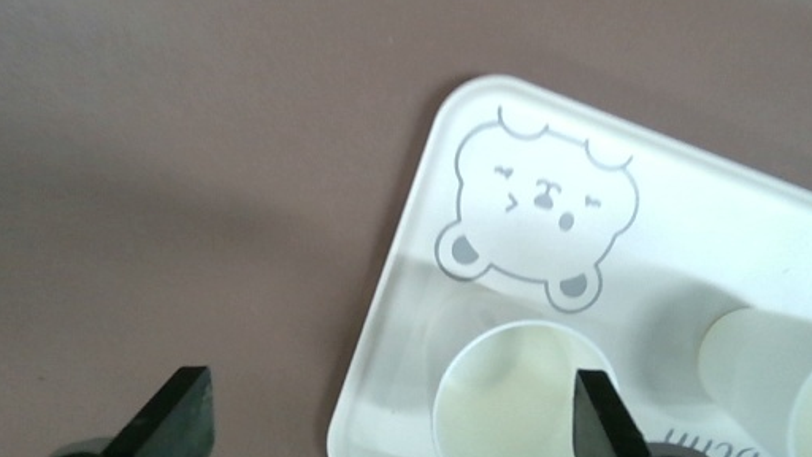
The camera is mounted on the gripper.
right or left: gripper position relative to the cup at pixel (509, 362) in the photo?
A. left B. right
A

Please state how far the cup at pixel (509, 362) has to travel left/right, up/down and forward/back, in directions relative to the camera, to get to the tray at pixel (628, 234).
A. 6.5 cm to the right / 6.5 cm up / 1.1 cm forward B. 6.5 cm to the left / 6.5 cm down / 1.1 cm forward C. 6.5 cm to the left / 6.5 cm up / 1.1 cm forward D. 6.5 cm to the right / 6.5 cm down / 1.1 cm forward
A

